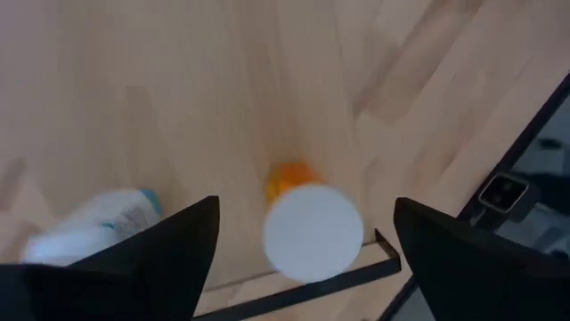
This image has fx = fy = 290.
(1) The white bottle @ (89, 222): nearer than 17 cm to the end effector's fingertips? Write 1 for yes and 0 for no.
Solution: 1
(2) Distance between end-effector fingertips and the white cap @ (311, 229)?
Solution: 0.021 m
